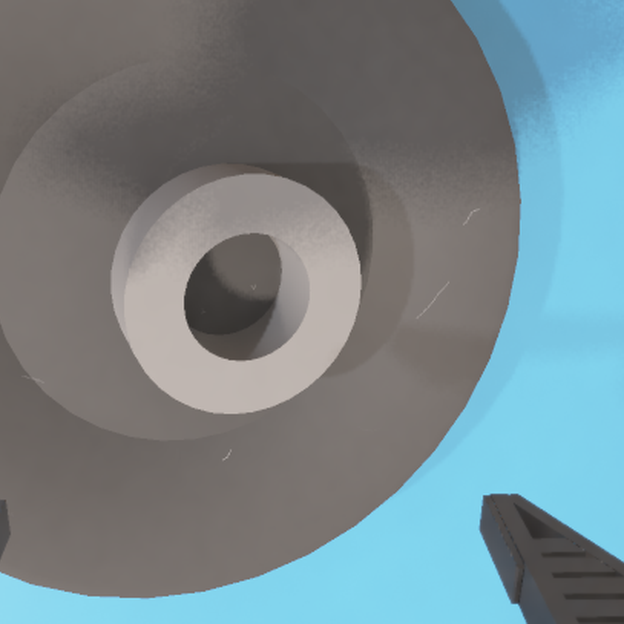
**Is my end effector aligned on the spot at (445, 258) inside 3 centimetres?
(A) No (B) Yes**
(A) No

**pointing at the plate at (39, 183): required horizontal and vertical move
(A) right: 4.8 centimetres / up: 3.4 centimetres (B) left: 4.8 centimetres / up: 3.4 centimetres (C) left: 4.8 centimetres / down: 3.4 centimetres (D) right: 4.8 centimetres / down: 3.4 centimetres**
(B) left: 4.8 centimetres / up: 3.4 centimetres

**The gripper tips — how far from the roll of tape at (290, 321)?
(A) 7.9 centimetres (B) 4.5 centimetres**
(A) 7.9 centimetres

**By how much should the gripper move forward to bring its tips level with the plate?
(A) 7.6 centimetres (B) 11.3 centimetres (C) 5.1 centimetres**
(A) 7.6 centimetres

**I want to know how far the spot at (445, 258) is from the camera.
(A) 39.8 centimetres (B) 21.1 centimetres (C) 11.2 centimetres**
(B) 21.1 centimetres

